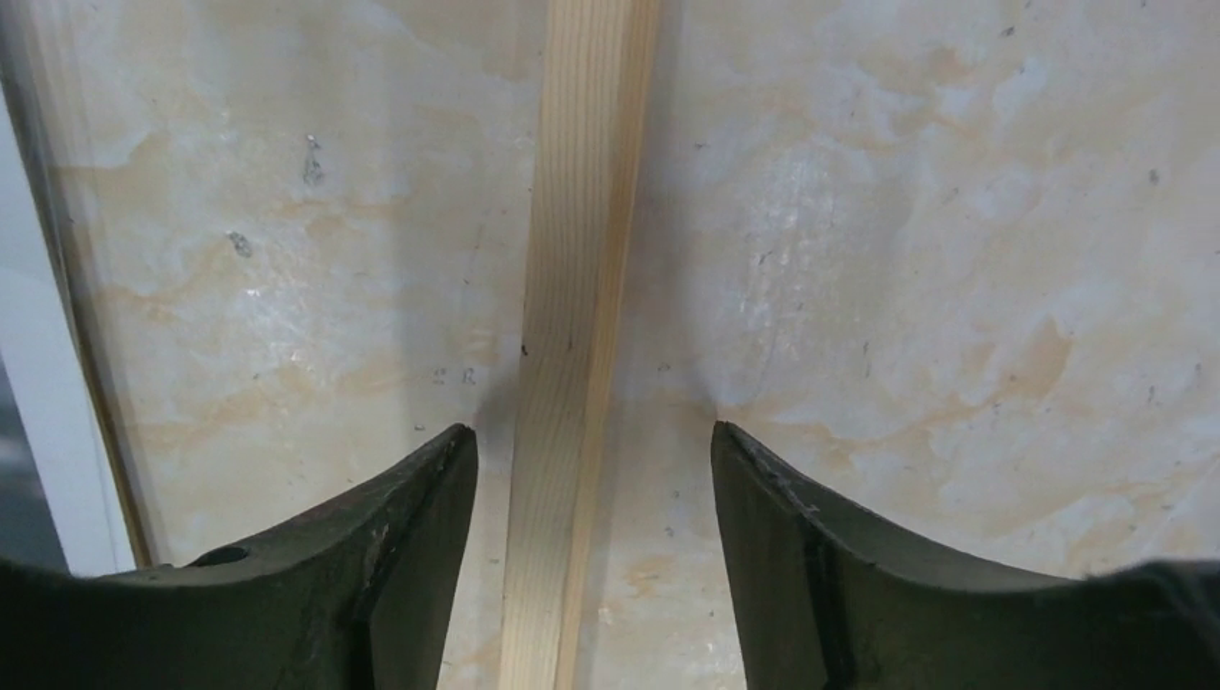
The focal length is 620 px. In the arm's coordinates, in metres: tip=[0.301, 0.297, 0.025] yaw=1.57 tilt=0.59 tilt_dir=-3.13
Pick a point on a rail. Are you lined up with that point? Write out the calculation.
Rail: at (576, 288)
Going straight down, the gripper lands at: (594, 429)
Offset right in the image ≈ -0.004 m
Offset up in the image ≈ 0.036 m
Image right, in the arm's axes = (cos(yaw), sin(yaw)) = (cos(1.57), sin(1.57)) = (0.001, 1.000)
Image up, in the arm's axes = (-sin(yaw), cos(yaw)) = (-1.000, 0.001)
Move = offset right * image right + offset up * image up = -0.004 * (0.001, 1.000) + 0.036 * (-1.000, 0.001) = (-0.036, -0.004) m
Target = tip + move = (0.301, 0.297) + (-0.036, -0.004) = (0.265, 0.293) m
Length of the move = sqrt((-0.036)^2 + (-0.004)^2) = 0.036 m
Lined up (within 0.02 m)? 0.036 >= 0.02, so no
